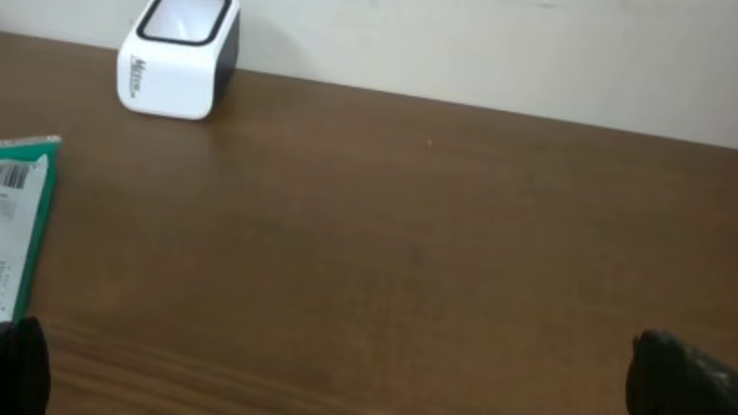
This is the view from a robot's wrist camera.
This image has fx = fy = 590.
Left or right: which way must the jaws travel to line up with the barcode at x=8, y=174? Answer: Left.
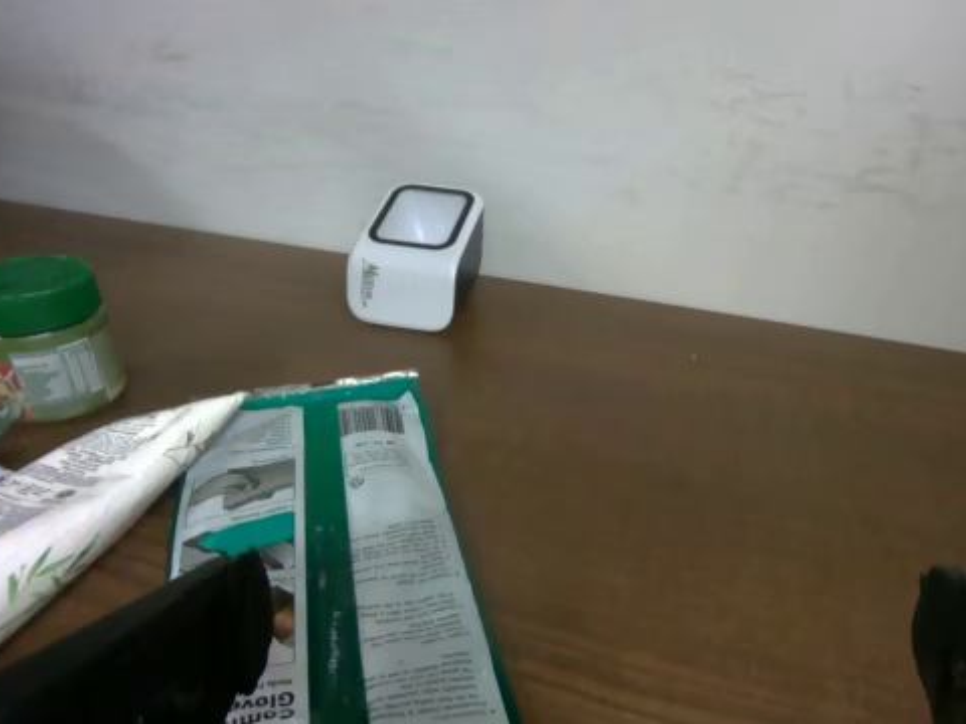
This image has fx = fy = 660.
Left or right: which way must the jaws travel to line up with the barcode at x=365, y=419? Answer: Left.
